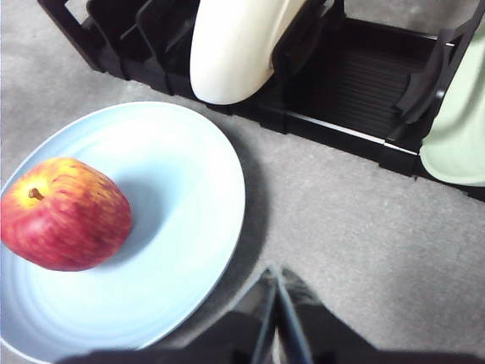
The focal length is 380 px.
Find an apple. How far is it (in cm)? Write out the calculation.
Position in the image: (64, 215)
Opposite edges: (36, 264), (94, 168)
Span in the image = √((94 − 36)² + (264 − 168)²) = 112 px
Real span ≈ 6.6 cm
Depth = focal length × real span ÷ span in the image = 380 × 6.6 ÷ 112 = 22.4 cm
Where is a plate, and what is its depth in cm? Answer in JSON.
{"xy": [178, 211], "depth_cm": 28.1}
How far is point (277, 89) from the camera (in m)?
0.275
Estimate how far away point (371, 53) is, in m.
0.315
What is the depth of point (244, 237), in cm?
27.0
